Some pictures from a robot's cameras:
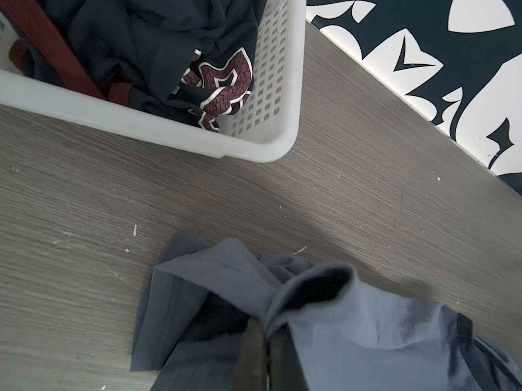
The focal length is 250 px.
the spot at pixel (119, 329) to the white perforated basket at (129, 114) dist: 6.8 inches
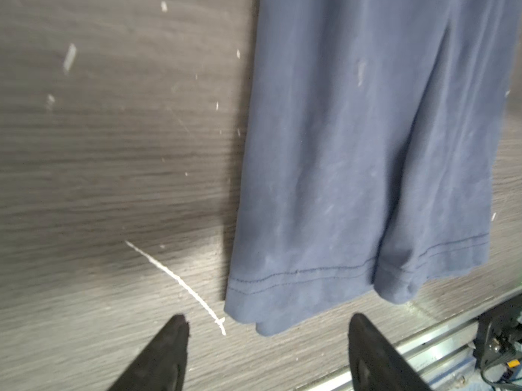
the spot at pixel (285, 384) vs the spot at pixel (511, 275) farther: The spot at pixel (511, 275)
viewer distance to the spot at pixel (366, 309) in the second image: 8.0 inches
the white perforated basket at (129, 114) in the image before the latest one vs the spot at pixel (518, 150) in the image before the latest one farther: The spot at pixel (518, 150) in the image before the latest one
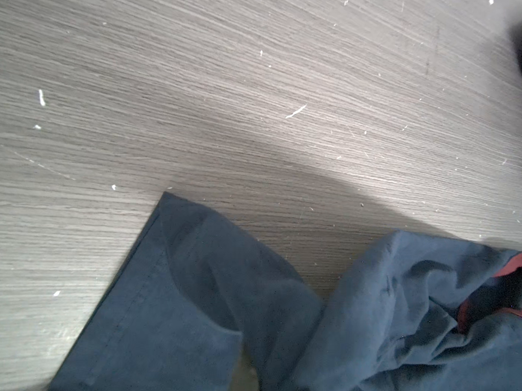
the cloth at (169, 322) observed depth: 7.7 inches
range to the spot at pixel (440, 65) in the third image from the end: 17.8 inches
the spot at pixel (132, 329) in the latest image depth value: 7.3 inches
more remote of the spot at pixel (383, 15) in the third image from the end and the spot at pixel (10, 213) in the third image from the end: The spot at pixel (383, 15) in the third image from the end
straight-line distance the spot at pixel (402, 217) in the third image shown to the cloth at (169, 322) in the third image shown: 10.0 inches
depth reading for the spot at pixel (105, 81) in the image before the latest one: 4.1 inches
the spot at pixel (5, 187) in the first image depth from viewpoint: 8.1 inches
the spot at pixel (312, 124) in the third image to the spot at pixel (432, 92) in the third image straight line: 7.0 inches
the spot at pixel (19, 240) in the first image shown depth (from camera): 8.0 inches
